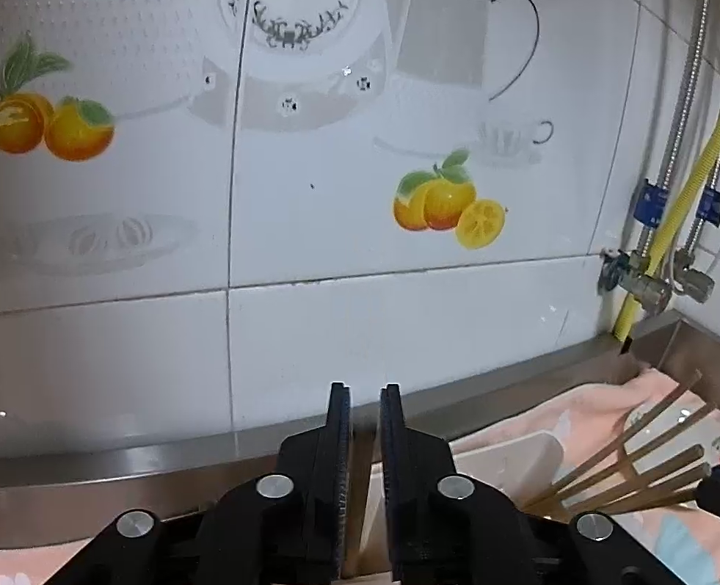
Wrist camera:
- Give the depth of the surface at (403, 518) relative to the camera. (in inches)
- 2.9 in
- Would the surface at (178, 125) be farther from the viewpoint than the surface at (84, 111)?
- yes
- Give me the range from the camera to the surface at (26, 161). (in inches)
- 6.4 in
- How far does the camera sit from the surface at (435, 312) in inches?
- 13.0 in
